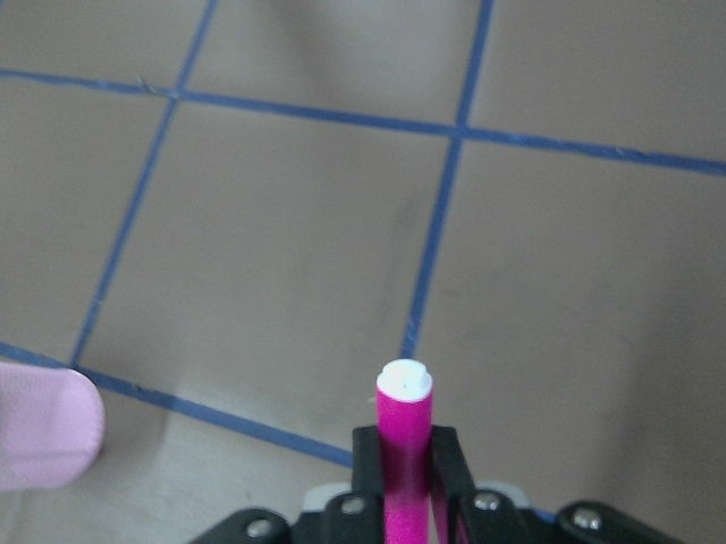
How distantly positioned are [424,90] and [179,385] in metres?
0.284

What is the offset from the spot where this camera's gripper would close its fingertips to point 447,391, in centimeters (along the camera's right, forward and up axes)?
(4.1, 17.7, -1.9)

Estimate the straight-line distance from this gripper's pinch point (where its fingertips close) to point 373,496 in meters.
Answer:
0.046

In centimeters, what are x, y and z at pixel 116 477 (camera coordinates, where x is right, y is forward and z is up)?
(-17.4, 36.7, -14.4)

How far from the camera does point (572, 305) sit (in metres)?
0.336

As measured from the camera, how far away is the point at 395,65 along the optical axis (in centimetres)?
41.3

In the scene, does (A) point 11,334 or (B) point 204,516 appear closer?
(B) point 204,516

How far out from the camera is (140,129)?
44.8 cm

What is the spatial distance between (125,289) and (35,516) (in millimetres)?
171

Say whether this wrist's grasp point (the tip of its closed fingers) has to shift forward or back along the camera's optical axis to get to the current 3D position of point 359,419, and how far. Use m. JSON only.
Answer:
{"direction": "forward", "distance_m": 0.183}

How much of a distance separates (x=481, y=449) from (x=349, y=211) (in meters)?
0.185

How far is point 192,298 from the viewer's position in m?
0.393

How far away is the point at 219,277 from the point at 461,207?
0.184 meters

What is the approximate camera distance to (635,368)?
0.319m

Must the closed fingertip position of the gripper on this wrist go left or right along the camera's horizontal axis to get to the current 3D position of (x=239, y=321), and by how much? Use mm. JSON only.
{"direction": "left", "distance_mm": 102}

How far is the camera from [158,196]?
1.395ft

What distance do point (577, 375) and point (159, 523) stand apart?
0.948 feet

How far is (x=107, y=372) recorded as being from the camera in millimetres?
391

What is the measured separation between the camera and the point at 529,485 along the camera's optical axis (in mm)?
313

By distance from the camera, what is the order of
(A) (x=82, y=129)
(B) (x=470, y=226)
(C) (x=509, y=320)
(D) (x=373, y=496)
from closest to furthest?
1. (D) (x=373, y=496)
2. (C) (x=509, y=320)
3. (B) (x=470, y=226)
4. (A) (x=82, y=129)

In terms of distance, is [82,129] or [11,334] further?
[82,129]

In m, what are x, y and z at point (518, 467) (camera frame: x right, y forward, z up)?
(0.092, 0.317, -0.117)

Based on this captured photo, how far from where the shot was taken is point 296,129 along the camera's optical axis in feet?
1.364

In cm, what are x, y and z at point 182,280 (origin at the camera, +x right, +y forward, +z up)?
(-13.9, 39.9, -0.6)

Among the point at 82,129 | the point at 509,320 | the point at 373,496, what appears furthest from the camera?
the point at 82,129

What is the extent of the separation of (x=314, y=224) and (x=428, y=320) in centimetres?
11.0

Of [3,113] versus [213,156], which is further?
[3,113]
